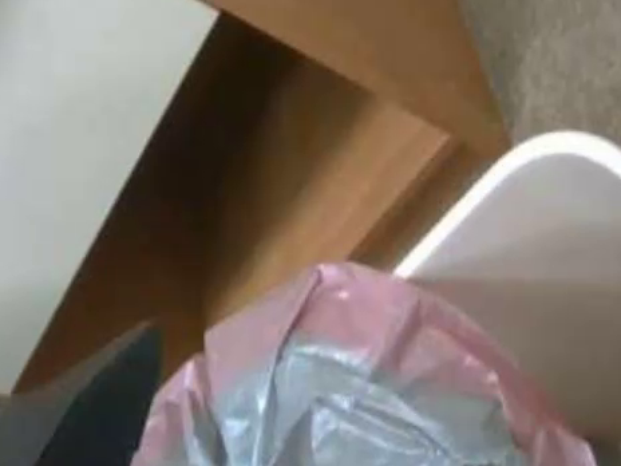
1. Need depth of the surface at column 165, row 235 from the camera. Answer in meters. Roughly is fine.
Roughly 0.80m
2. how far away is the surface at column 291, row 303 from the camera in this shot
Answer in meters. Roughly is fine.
Roughly 0.27m
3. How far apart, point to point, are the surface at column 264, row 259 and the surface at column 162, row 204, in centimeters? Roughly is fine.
Roughly 18cm
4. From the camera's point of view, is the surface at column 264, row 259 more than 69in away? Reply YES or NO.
NO
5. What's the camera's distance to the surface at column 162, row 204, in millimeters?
Roughly 824mm
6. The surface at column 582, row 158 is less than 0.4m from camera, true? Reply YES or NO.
YES
